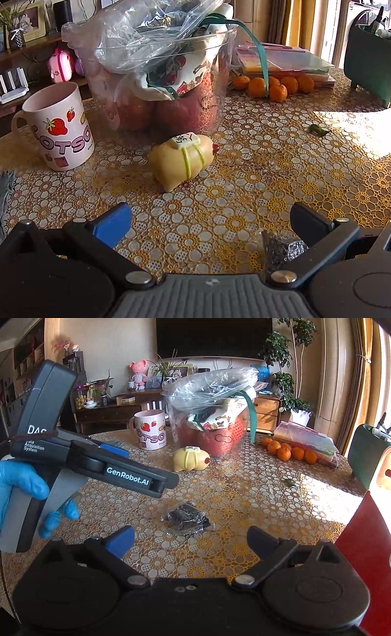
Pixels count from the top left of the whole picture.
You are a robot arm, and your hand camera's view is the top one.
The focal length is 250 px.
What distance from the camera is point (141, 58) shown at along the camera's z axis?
0.851ft

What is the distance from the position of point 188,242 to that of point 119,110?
0.179m

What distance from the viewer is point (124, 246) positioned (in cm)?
21.5

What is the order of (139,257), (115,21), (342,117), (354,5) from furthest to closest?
(354,5) > (342,117) > (115,21) > (139,257)

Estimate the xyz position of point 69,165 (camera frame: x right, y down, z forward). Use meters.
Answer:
(-0.164, 0.010, 0.292)

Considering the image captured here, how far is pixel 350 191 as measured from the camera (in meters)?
0.246

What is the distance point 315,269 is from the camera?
0.060m

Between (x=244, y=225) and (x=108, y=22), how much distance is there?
253 millimetres

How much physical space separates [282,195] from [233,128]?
0.440 ft

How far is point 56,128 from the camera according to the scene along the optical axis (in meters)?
0.257

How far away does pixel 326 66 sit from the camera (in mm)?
434

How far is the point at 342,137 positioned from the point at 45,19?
1.829 meters

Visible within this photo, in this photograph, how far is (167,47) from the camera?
0.883 feet

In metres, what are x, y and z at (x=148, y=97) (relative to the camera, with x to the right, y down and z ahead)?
(-0.056, -0.071, 0.283)

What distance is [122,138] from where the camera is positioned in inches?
13.12

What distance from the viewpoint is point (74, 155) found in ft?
0.955

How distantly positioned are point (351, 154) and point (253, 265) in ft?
0.706

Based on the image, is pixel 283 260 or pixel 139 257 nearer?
pixel 283 260

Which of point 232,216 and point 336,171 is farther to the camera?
point 336,171

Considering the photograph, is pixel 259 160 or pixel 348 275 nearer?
pixel 348 275

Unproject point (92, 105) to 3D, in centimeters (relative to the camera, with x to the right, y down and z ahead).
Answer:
(-19.1, -9.7, 42.5)

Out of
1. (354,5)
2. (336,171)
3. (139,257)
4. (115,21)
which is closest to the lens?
(139,257)

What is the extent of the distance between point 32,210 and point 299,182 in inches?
12.43
